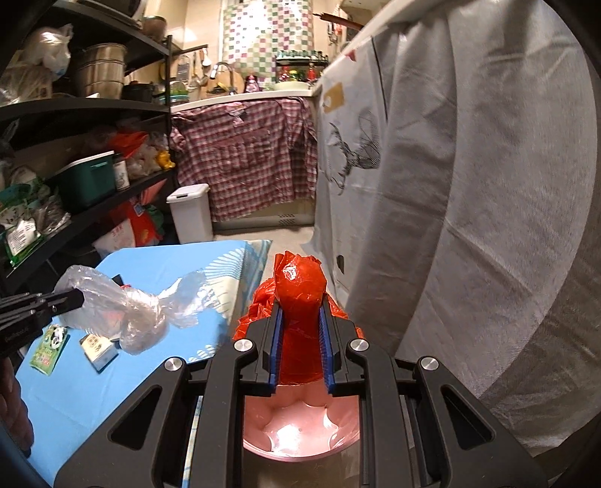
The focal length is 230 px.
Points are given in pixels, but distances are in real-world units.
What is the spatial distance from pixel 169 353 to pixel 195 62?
2.02 metres

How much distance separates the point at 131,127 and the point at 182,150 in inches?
13.44

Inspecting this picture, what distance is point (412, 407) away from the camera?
0.06 meters

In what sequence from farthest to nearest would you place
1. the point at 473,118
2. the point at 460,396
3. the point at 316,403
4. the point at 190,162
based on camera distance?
1. the point at 190,162
2. the point at 316,403
3. the point at 473,118
4. the point at 460,396

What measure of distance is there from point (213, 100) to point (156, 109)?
0.32 meters

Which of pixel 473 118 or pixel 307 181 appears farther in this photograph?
pixel 307 181

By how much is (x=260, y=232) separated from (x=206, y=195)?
0.41m

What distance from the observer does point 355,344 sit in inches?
2.98

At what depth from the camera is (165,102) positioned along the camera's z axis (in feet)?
3.07

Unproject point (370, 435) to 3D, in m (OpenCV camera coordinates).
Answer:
(0.017, 0.046, 0.040)

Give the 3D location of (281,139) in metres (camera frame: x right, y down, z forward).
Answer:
(-0.103, -0.574, 1.143)

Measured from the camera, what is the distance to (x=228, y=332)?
0.36m

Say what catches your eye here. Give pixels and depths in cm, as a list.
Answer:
- round pink plastic basin (300, 432): 38.6 cm

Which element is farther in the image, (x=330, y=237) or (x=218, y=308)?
(x=330, y=237)

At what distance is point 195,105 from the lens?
1.01 metres

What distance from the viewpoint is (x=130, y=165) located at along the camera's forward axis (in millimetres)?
781

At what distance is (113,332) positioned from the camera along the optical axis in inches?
5.85

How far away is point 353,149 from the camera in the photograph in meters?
0.45
